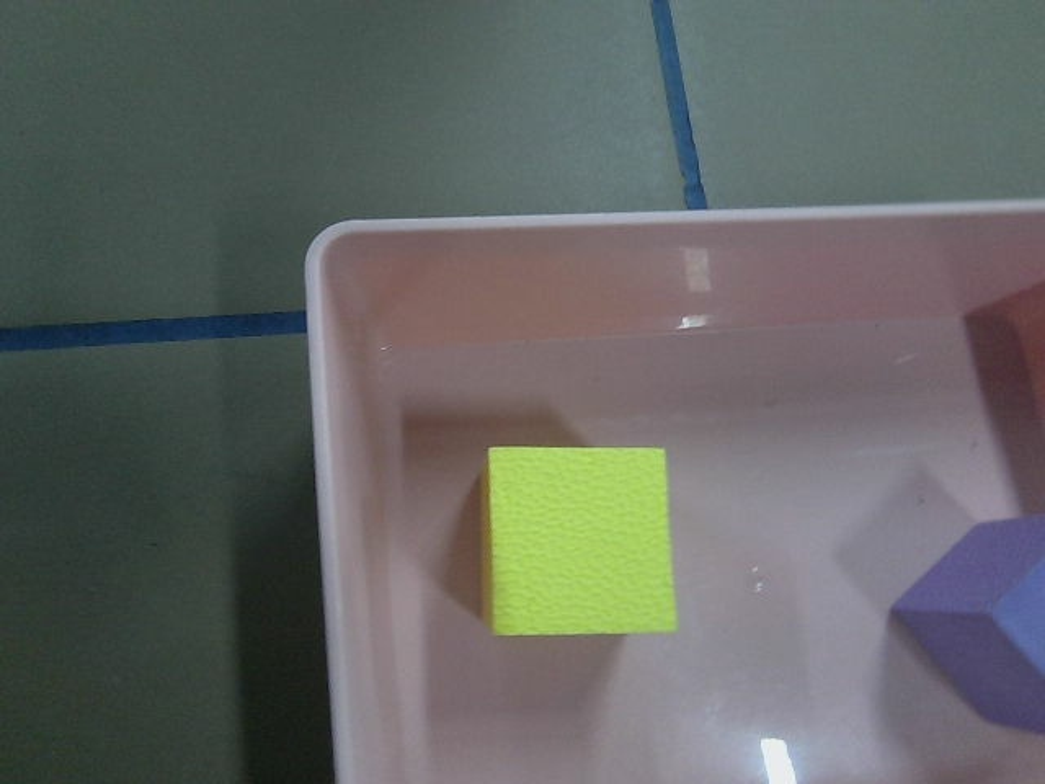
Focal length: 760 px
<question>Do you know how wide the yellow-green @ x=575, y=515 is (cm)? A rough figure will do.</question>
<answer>About 6 centimetres across.</answer>
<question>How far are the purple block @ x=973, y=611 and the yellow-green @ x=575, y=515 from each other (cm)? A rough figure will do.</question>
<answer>approx 15 centimetres</answer>
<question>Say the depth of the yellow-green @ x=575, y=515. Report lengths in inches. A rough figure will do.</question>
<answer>That's 10 inches.</answer>
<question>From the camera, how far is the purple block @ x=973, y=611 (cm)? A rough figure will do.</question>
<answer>27 centimetres from the camera.</answer>
